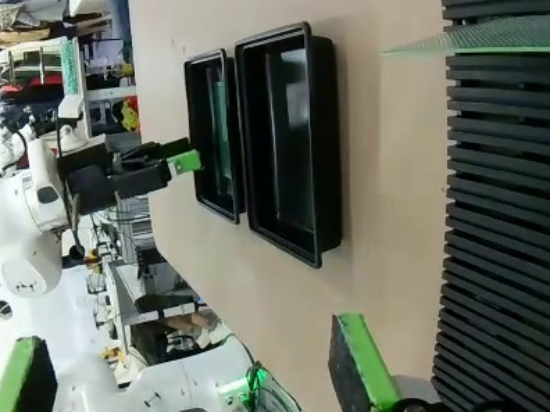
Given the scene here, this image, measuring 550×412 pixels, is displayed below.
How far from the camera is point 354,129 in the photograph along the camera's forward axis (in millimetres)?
368

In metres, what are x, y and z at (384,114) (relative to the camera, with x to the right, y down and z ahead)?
(0.075, -0.062, 0.336)

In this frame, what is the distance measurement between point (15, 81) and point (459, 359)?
3.752m

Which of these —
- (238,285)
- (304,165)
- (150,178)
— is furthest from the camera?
(238,285)

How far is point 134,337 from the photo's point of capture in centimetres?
287.8

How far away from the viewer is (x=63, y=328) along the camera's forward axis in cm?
259.3

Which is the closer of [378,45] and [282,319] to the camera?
[378,45]

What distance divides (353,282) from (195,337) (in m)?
3.069

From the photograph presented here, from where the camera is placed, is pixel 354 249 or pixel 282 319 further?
pixel 282 319

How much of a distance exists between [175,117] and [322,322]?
0.471 m

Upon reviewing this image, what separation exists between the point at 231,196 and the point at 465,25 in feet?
1.343

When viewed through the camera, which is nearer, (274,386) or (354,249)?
(354,249)

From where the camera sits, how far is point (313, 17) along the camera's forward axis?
390mm

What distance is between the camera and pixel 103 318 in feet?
8.525

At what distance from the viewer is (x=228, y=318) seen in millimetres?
712

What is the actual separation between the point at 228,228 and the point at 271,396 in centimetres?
47.3

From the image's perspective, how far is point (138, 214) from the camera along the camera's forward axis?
255.5cm

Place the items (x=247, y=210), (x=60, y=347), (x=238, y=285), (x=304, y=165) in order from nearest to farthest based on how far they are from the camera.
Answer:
(x=304, y=165) → (x=247, y=210) → (x=238, y=285) → (x=60, y=347)

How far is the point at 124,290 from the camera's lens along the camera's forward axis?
2.758 m

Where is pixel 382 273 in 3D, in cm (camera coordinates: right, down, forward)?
(8.0, 5.0, 36.5)

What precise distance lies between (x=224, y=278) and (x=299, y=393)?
0.745 ft

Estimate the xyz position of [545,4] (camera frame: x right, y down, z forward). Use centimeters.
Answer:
(11.9, -8.6, 18.4)

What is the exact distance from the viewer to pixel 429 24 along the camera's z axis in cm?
27.8
